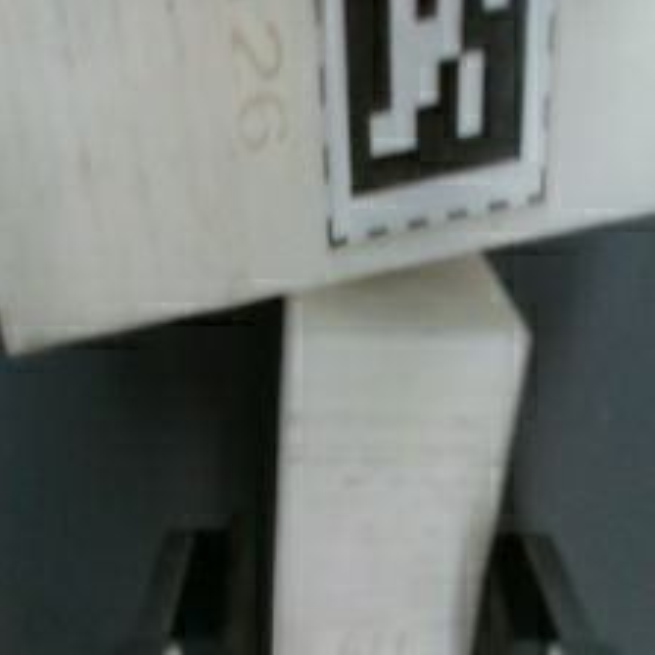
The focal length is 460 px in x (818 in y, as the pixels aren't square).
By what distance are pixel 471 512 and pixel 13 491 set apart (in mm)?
87

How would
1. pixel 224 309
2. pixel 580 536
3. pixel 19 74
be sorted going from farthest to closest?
pixel 580 536, pixel 224 309, pixel 19 74

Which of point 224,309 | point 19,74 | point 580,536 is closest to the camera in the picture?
point 19,74

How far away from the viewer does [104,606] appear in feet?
0.336

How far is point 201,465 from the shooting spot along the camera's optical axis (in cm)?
9.6

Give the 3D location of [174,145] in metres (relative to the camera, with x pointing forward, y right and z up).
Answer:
(0.049, -0.016, 0.011)

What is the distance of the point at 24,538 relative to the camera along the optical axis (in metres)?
0.096

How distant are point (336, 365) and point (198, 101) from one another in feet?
0.077

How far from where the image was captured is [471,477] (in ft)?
0.207

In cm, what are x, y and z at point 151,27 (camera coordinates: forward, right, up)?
(4.6, -1.7, 1.7)

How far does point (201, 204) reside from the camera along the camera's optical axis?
0.051 m

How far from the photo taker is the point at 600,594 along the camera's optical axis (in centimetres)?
11.7

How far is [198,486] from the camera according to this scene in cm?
9.7

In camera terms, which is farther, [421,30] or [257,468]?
[257,468]

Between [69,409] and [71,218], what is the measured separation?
1.90 inches

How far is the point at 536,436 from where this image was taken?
0.336 feet

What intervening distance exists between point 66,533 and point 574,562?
0.378ft

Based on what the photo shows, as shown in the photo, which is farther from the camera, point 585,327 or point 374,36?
point 585,327

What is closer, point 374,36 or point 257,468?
point 374,36

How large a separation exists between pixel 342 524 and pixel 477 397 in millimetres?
21

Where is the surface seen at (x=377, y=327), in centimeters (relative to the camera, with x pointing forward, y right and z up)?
(5.6, 0.6, 0.0)

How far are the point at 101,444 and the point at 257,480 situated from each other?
0.031 m

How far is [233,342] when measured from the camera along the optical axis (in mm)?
90
